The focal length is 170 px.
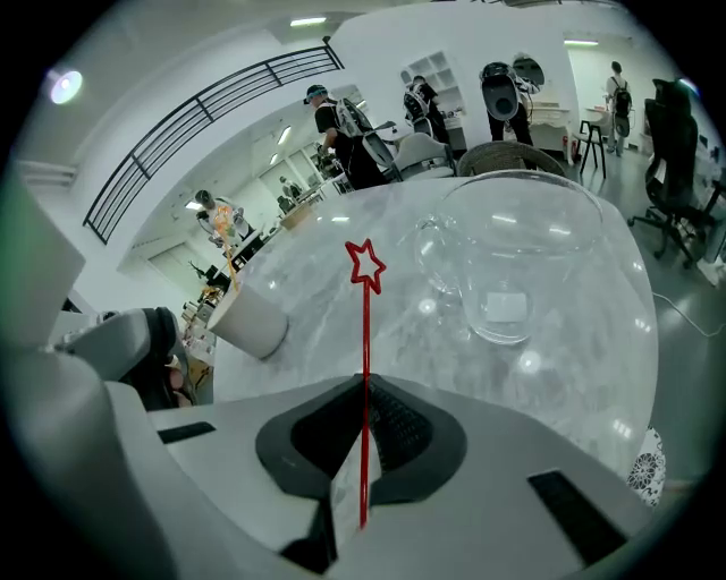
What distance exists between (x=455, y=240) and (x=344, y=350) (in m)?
0.19

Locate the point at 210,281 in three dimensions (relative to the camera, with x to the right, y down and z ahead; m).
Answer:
(-4.916, -0.338, 4.282)

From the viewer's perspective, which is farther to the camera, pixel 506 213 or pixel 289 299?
pixel 289 299

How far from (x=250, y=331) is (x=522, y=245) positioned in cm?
34.2

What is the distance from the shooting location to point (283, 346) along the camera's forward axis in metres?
0.23

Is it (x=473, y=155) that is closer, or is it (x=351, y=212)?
(x=351, y=212)

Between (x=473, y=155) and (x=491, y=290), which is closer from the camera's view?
(x=491, y=290)

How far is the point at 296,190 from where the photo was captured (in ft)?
14.68

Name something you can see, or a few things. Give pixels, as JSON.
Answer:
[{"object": "thin red star stick", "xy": [365, 340]}, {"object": "empty glass cup", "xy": [516, 255]}]

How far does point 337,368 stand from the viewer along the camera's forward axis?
16.5 centimetres

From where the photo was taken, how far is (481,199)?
0.23m

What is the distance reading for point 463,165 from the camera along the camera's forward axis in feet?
2.15

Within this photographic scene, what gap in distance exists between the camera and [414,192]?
0.36 meters

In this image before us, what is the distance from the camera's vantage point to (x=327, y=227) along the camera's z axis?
1.570ft

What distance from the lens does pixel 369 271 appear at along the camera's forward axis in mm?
241

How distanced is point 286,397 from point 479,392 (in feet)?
0.63

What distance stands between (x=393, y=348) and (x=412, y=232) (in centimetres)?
18.3

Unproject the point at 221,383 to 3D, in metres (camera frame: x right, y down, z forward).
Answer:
(-0.278, 0.175, 0.246)
